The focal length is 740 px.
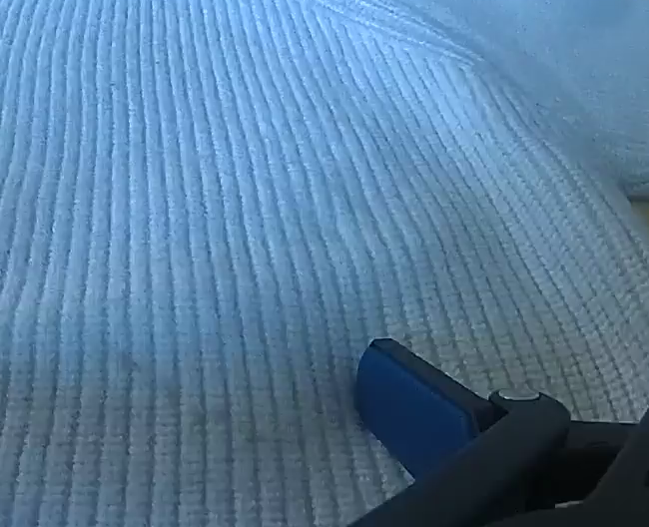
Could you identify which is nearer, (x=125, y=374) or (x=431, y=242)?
(x=125, y=374)

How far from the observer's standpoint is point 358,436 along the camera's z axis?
0.136 meters

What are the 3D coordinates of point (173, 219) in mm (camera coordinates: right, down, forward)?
(-35, -10, 168)

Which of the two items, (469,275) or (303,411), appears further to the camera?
(469,275)

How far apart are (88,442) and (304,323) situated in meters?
0.050

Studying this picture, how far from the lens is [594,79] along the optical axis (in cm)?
26.4

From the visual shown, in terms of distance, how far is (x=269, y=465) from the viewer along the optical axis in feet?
0.429

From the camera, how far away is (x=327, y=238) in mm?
171

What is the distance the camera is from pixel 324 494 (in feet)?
0.406

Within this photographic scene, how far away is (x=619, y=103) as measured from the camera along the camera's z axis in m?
0.254

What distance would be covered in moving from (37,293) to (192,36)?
0.113m

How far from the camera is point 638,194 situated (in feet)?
0.702

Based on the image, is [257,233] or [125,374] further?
[257,233]

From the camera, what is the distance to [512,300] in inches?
6.42

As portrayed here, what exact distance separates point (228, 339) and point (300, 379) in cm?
1.7

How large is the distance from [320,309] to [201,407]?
1.34 inches

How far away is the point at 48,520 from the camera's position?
0.115 m

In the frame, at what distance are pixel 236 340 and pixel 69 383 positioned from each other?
0.034 m

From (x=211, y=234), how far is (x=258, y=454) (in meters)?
0.056

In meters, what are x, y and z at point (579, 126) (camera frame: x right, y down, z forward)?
(0.085, -0.042, 0.232)

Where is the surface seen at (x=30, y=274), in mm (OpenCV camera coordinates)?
(-62, 3, 150)
